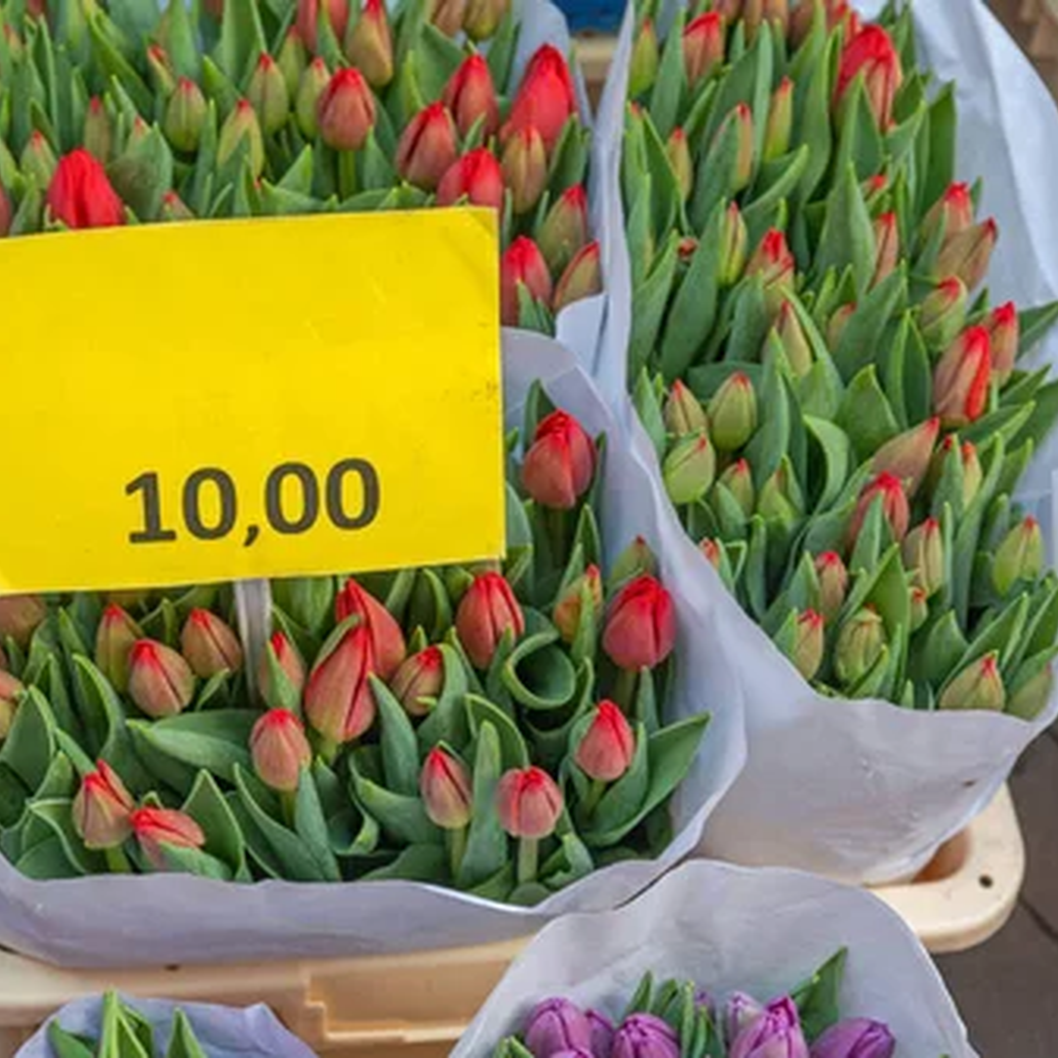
The tulip bud at [343, 689] — depth? Use m. Number only.
1.26
What's the distance between point [780, 755] and the white paper wrapping at [290, 908]? Use m. Number only.
0.20
Distance of point [654, 792] from camera < 2 m? Yes or no?
yes
dist the bouquet of tulips at [290, 714] to the yellow price sign at [237, 400]? Use m. Number only.
0.12
Is the yellow price sign at [237, 400] less than 0.6 m out from the lens? Yes or no?
no
